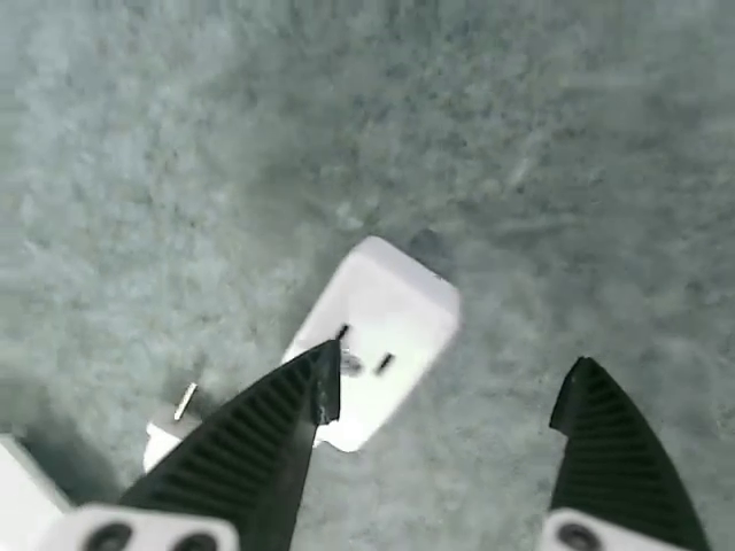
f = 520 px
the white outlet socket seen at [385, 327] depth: 0.129 meters.
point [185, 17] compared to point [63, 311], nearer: Point [185, 17].
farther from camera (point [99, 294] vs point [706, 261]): Point [99, 294].
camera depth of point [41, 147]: 0.146 meters.
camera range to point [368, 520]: 0.163 meters.
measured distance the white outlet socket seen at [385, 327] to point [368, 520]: 0.072 meters.
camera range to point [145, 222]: 0.146 meters.
